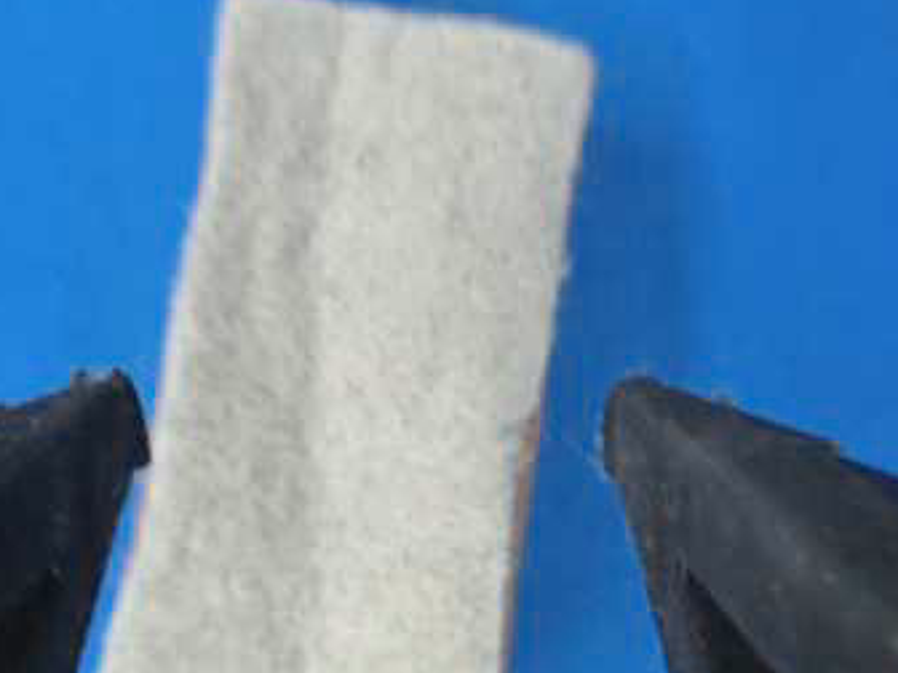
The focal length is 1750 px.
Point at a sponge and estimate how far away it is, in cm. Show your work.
Position in the image: (348, 399)
Edge pixels: (167, 351), (537, 407)
Span in pixels = √((537 − 167)² + (407 − 351)²) = 374 px
True span ≈ 5.3 cm
Depth = focal length × true span ÷ span in pixels = 1750 × 5.3 ÷ 374 = 24.8 cm
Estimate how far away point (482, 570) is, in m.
0.241
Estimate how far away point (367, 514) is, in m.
0.244
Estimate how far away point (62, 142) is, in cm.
28.0
